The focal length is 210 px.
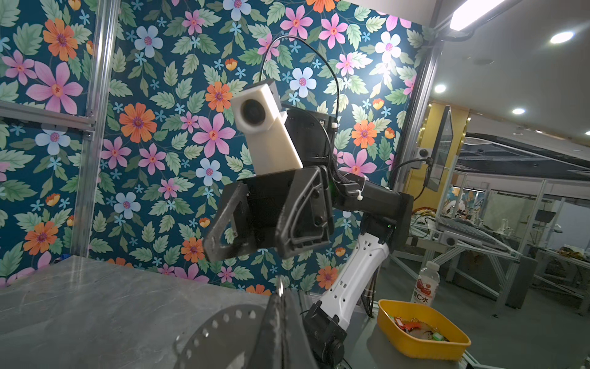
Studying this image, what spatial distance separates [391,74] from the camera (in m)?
0.689

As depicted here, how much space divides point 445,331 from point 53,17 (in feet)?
4.530

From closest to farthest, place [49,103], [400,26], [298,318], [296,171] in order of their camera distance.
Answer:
1. [298,318]
2. [296,171]
3. [49,103]
4. [400,26]

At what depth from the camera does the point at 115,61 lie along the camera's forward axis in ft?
2.163

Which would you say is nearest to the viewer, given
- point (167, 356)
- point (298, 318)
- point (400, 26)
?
point (298, 318)

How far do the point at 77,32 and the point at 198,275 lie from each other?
2.533ft

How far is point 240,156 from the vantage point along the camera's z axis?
708 millimetres

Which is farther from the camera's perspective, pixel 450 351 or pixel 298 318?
pixel 450 351

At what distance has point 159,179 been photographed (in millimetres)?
705

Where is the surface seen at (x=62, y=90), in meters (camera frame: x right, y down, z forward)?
(-0.602, -0.248, 0.562)

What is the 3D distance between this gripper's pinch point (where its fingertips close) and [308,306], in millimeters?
683

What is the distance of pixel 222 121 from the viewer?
0.692 m

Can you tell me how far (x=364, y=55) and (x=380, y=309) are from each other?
77.2cm

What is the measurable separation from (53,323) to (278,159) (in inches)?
24.16

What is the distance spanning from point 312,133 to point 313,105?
475mm

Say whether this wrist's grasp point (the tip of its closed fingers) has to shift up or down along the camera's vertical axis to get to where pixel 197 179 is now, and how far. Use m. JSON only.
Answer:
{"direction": "up", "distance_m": 0.075}

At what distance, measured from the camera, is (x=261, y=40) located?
0.664 m

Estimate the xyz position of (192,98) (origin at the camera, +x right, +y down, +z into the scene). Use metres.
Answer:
(-0.299, -0.271, 0.679)

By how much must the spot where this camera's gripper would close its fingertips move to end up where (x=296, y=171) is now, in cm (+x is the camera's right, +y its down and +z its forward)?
(1.3, -6.4, 9.7)

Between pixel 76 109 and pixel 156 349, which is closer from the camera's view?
pixel 156 349

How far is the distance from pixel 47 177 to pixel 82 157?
10.8 centimetres

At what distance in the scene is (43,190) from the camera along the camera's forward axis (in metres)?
0.568

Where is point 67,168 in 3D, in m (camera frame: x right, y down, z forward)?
(-0.652, -0.052, 0.623)

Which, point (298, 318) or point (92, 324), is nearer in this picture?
point (298, 318)

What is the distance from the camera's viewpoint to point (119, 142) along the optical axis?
68.6 cm

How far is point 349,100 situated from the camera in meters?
0.696

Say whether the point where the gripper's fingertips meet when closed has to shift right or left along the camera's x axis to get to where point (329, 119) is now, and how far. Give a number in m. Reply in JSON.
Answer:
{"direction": "right", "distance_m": 0.064}
